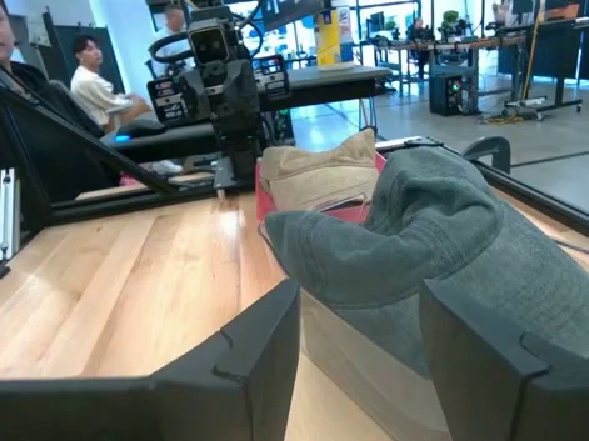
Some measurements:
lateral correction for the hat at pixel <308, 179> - Left
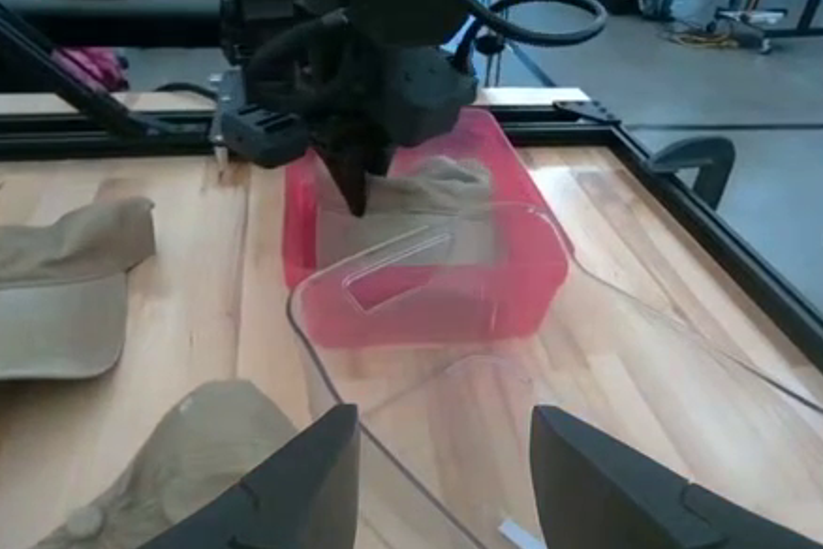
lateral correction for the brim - Left
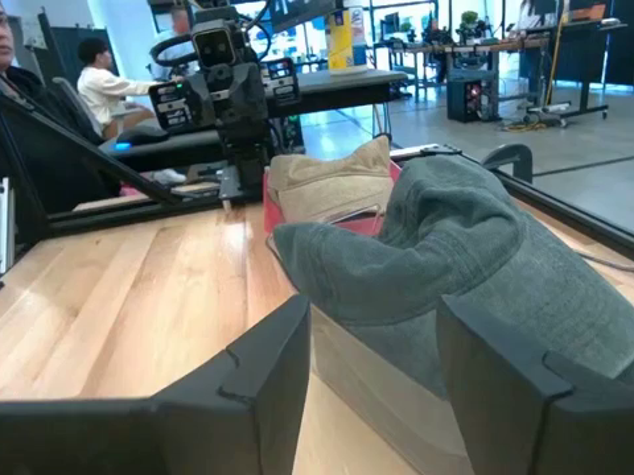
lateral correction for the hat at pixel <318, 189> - Left
